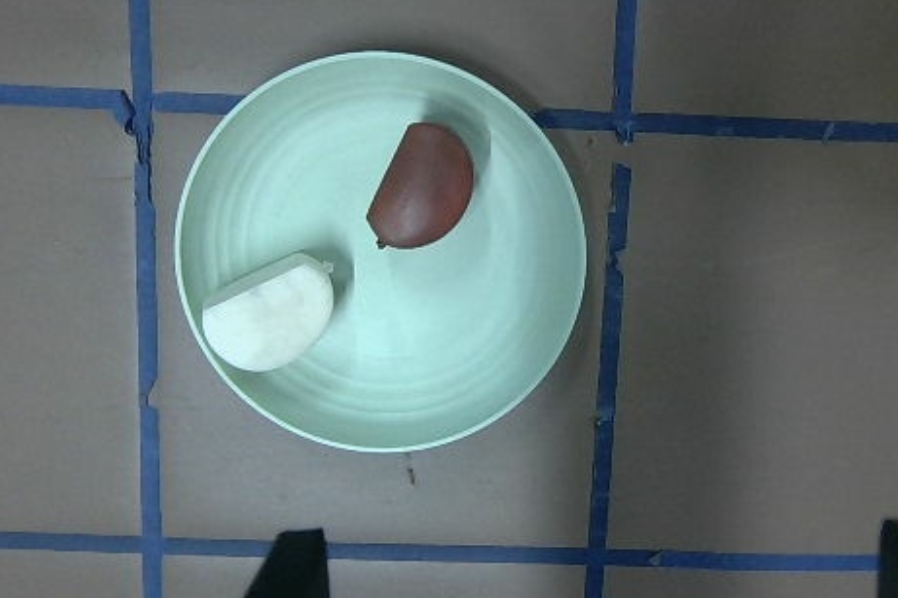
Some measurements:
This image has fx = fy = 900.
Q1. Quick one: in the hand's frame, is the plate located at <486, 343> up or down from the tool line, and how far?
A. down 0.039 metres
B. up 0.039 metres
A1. A

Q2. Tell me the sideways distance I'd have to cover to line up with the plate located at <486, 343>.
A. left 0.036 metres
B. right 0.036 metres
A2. A

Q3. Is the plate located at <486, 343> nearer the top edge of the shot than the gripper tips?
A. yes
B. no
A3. A

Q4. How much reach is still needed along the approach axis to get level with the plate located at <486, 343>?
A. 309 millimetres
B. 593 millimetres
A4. A

